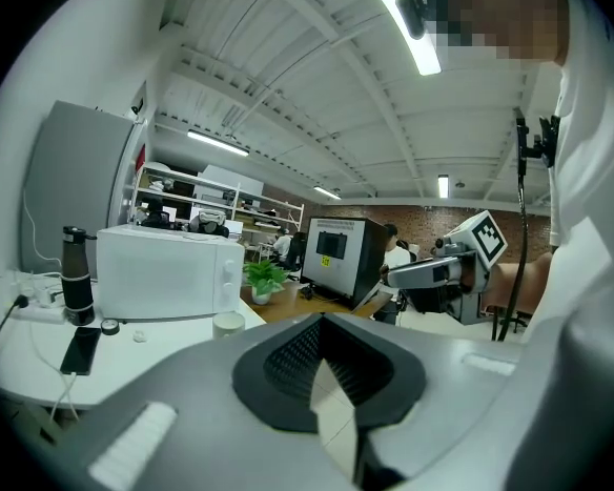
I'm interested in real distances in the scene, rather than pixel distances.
The point at [206, 119] and the point at [183, 243] are 334.4 cm apart.
The point at [329, 259] and the point at [213, 204] are 316.6 cm apart.
The point at [227, 223] and the point at [211, 286] are 243.8 cm apart.
In camera coordinates, the point at [211, 286] has a depth of 47.8 cm.
Out of the point at [213, 204] and the point at [206, 119], the one further from the camera is the point at [213, 204].
Along the camera's viewing axis, the point at [329, 259] is 91.7 cm out.
In camera coordinates, the point at [227, 223] has a depth of 260.8 cm.
Depth-wise, of the point at [183, 243] and the point at [446, 309], the nearer is the point at [446, 309].
